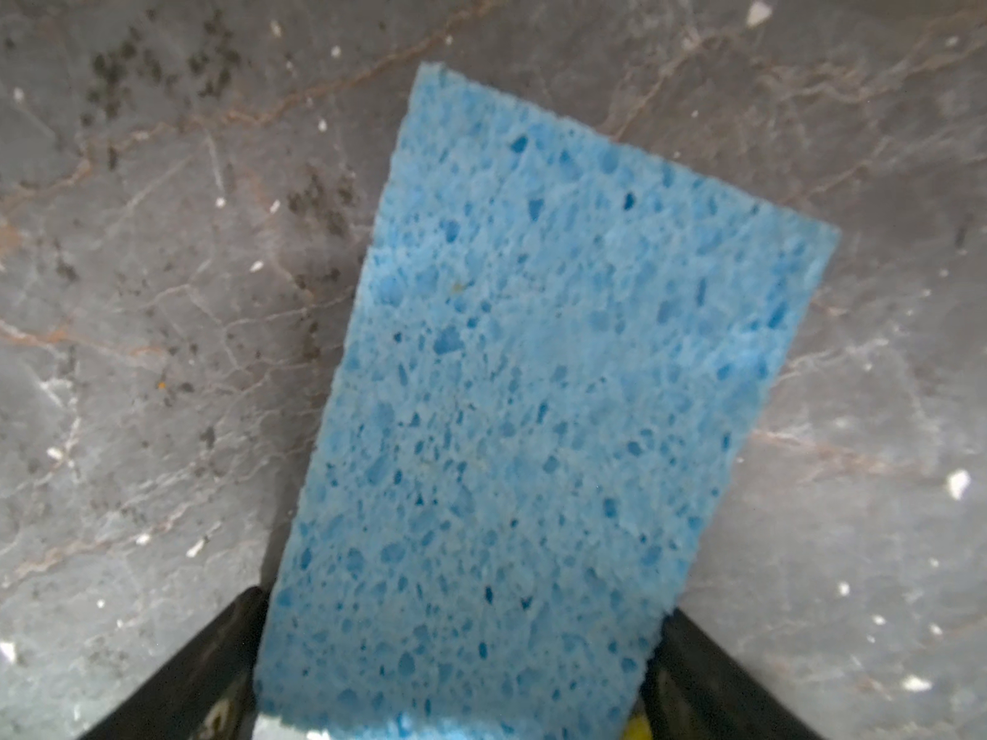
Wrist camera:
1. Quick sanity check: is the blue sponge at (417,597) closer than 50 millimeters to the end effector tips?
yes
